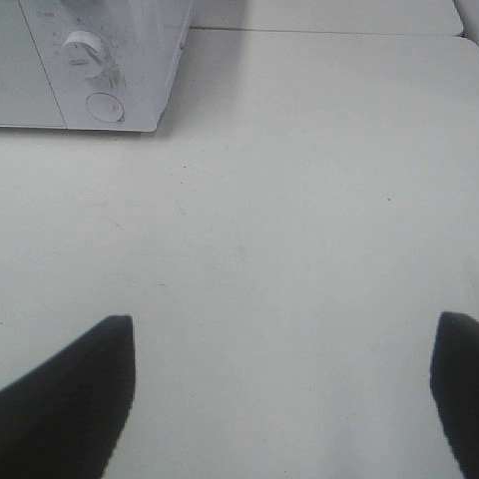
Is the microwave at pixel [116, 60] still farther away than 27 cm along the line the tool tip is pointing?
Yes
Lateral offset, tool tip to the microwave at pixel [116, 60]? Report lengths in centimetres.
14.5 cm left
